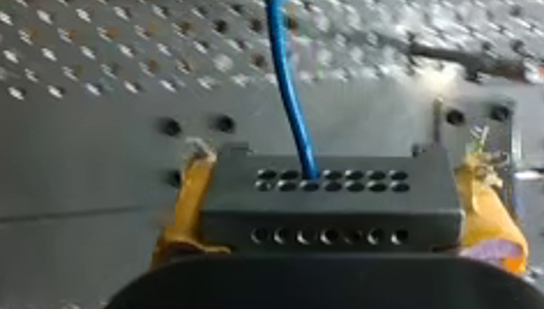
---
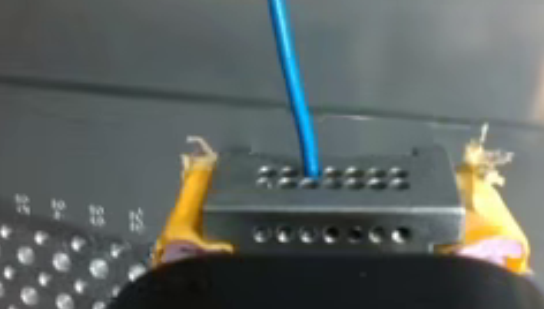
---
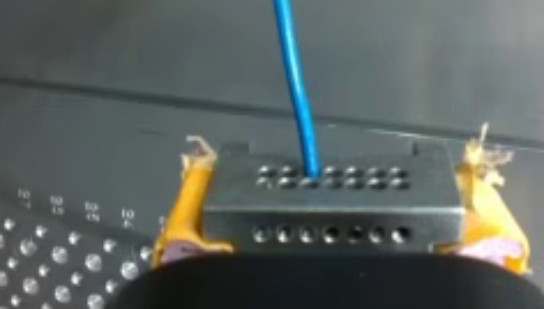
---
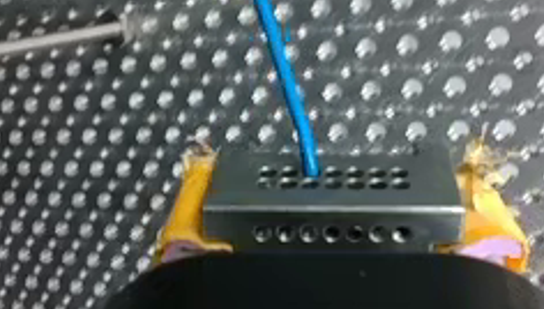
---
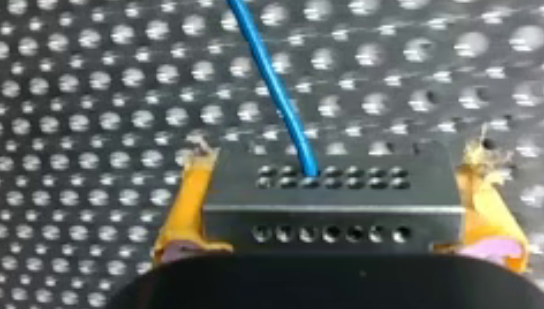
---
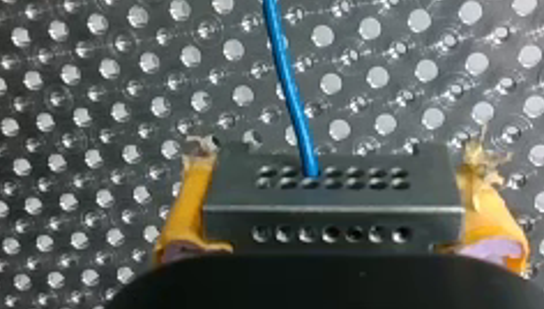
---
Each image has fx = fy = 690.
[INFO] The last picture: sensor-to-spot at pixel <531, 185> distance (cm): 30.4
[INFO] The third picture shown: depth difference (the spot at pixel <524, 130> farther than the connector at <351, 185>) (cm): 10.6
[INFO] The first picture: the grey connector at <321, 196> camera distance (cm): 11.0
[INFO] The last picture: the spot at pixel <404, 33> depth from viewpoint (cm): 30.1
